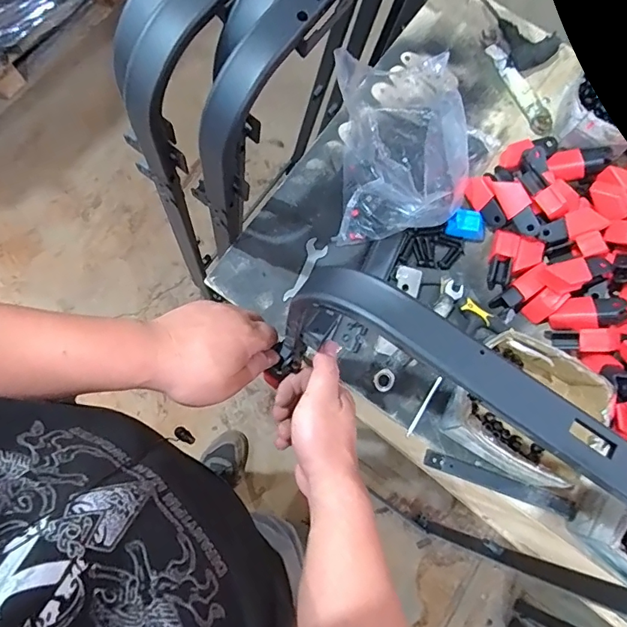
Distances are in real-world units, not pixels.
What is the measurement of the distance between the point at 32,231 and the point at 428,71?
1.27 metres

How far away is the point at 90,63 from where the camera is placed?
5.272 feet

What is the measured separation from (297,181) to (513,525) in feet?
3.64

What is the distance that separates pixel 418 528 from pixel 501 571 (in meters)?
0.28

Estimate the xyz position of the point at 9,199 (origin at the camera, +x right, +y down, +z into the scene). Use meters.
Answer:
(-0.933, -0.351, 1.427)

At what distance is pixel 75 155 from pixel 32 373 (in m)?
1.37

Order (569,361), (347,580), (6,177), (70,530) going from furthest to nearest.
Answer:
(6,177) > (569,361) > (347,580) > (70,530)

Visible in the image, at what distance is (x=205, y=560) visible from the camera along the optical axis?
293 mm

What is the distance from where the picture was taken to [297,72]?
143.1 centimetres

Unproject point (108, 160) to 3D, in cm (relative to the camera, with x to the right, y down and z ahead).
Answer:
(-64.4, -48.0, 146.1)

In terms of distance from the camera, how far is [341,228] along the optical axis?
617 mm

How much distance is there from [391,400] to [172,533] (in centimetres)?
36.6

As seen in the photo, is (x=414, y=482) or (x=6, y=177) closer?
(x=414, y=482)

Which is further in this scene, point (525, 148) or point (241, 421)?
point (241, 421)

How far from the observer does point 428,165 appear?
652mm

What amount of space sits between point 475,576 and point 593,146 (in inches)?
45.84

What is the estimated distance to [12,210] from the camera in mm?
1424

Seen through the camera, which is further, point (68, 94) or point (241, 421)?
point (68, 94)

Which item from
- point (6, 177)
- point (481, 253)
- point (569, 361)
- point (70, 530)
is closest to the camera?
point (70, 530)

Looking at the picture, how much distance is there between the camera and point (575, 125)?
2.059 feet

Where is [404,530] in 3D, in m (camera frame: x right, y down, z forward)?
(0.254, 0.604, 1.291)

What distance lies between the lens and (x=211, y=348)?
391 mm

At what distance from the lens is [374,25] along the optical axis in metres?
0.86
